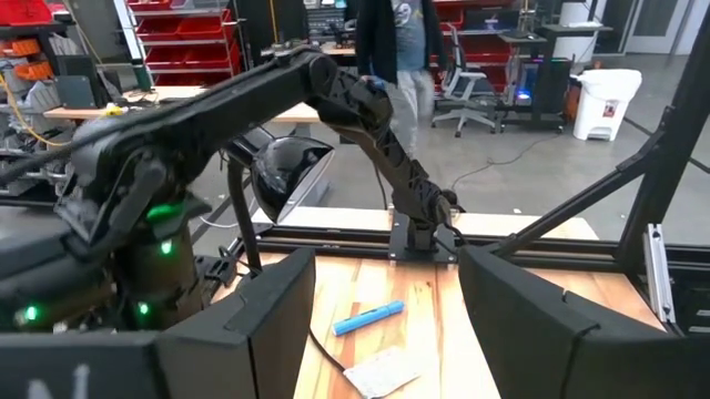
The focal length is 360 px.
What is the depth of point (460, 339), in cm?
53.2
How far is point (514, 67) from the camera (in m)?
3.782
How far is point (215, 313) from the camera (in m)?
0.065
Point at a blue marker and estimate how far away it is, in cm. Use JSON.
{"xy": [391, 309], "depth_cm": 57.2}
